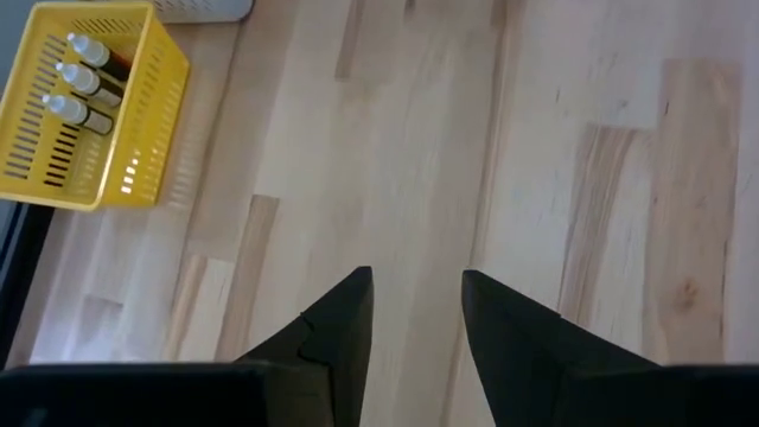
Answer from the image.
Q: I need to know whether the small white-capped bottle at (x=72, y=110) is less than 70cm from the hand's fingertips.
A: yes
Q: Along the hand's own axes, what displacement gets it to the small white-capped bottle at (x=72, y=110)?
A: left by 25.1cm, up by 3.2cm, forward by 20.7cm
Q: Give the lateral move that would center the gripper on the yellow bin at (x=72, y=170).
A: left by 27.3cm
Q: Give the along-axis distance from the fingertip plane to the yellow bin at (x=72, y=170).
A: around 21.8cm
